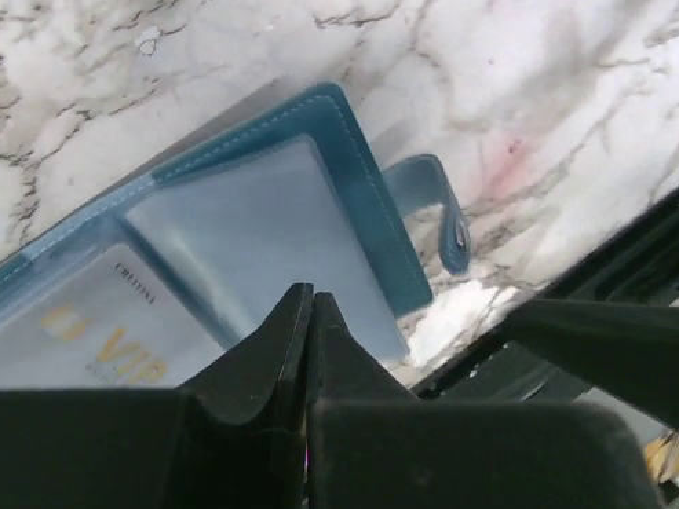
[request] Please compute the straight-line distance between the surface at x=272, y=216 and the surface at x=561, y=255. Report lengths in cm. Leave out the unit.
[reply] 20.4
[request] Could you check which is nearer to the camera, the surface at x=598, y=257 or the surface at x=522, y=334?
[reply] surface at x=522, y=334
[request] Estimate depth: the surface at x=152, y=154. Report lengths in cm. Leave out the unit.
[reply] 15.4
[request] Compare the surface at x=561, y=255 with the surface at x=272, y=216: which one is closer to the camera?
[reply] surface at x=272, y=216
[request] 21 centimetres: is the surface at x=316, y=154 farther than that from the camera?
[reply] no
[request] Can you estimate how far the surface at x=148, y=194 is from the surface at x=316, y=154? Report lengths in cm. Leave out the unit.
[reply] 4.9
